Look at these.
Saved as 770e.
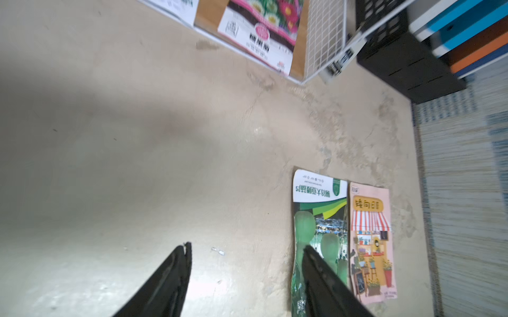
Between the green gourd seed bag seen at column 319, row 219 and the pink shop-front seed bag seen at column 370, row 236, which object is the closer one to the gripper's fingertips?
green gourd seed bag
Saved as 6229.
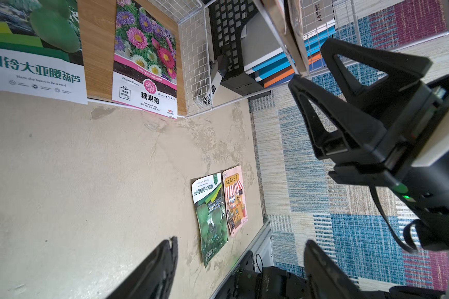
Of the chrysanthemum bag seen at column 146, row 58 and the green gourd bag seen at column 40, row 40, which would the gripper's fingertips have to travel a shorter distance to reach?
green gourd bag
